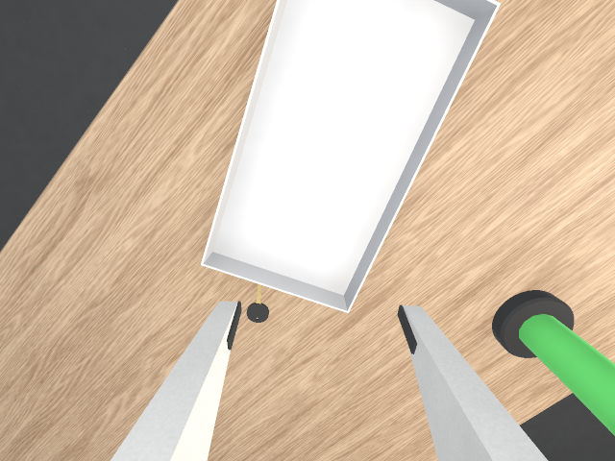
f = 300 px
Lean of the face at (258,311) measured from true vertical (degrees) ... 90
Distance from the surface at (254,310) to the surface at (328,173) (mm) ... 193
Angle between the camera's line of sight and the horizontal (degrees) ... 71
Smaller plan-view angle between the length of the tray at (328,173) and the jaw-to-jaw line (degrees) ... 71
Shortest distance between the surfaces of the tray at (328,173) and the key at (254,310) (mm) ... 14
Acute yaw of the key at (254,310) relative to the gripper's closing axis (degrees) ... 87
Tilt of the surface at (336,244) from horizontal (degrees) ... 0
